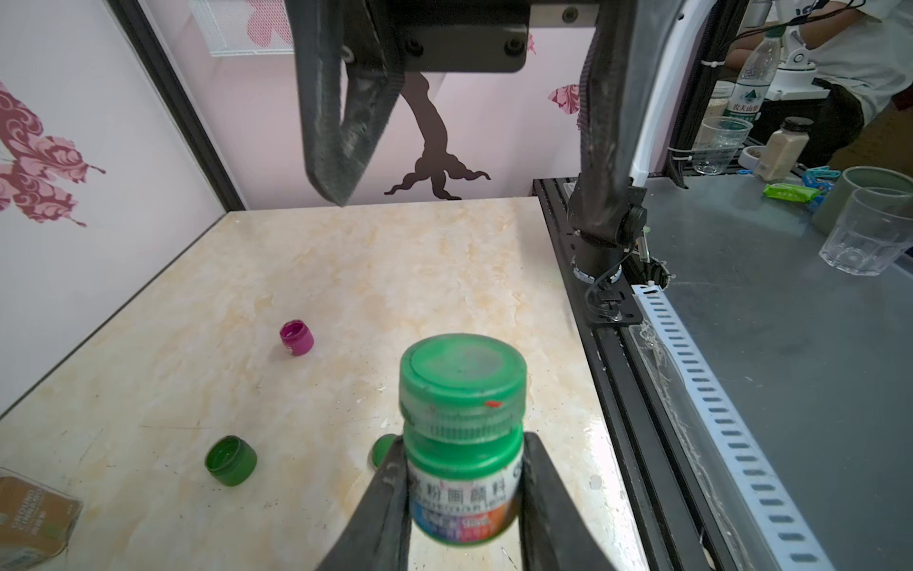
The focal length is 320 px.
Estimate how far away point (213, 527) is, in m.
0.285
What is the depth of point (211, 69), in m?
0.629
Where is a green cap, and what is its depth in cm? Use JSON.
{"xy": [229, 457], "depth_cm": 30.9}
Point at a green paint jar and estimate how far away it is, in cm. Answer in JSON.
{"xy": [461, 371], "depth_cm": 8.2}
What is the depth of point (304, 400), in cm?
37.1
